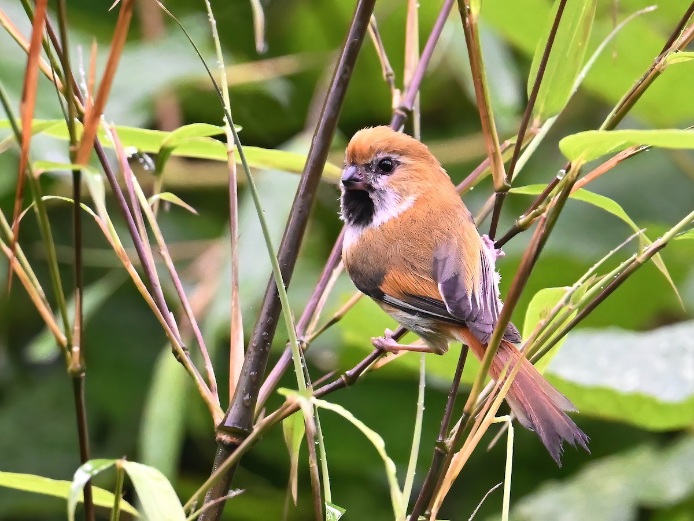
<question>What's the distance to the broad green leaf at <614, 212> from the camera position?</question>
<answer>roughly 26.9 cm</answer>
